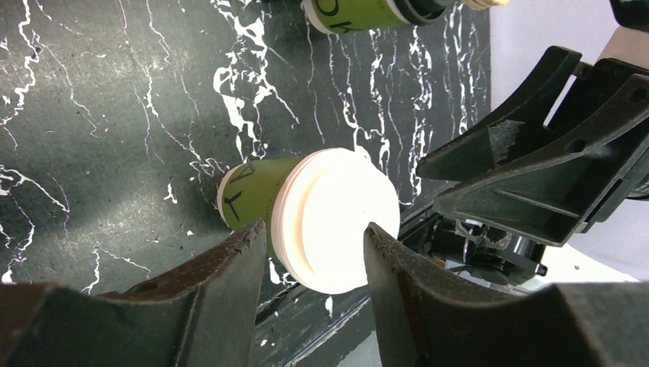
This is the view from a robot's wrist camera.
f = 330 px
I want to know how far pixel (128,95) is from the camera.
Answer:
About 0.220 m
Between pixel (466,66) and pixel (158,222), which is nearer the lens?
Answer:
Pixel (158,222)
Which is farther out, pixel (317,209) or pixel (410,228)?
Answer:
Pixel (410,228)
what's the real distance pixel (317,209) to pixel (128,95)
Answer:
About 0.151 m
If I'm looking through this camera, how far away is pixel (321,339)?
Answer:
About 0.378 m
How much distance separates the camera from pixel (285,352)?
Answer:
About 0.348 m
